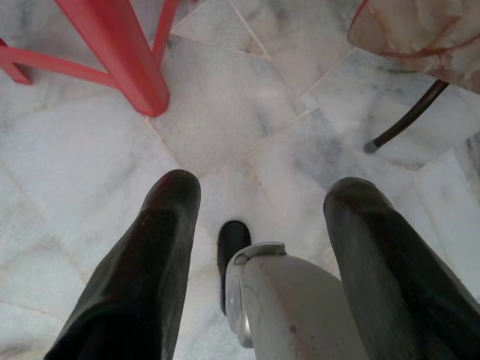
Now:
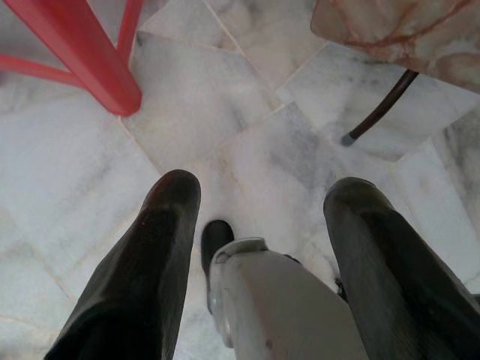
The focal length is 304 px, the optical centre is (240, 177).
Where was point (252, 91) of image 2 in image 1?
[278, 96]
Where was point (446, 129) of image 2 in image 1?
[469, 140]
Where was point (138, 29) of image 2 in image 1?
[170, 32]
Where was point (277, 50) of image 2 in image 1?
[303, 56]
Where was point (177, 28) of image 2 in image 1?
[206, 31]
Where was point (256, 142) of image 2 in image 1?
[280, 146]
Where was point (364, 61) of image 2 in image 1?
[388, 69]
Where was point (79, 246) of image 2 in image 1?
[104, 243]
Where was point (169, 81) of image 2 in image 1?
[196, 83]
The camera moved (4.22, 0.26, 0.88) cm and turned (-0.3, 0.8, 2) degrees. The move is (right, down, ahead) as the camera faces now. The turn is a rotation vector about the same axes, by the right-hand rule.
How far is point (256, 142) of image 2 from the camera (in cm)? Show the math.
In image 1: (280, 146)
Lens distortion: small
Without the rotation = (280, 146) rotated by (0.3, -0.8, -2) degrees = (275, 143)
Disparity in x = 275 - 256 = 19 px
Pixels from centre = 275 - 240 = 35 px
Depth = (focal length * move right - pixels from centre * move ahead) / disparity = (304 * 4.22 - 35 * 0.88) / 19 = (1282.88 - 30.8) / 19 = 1252.08 / 19 = 65.9 cm
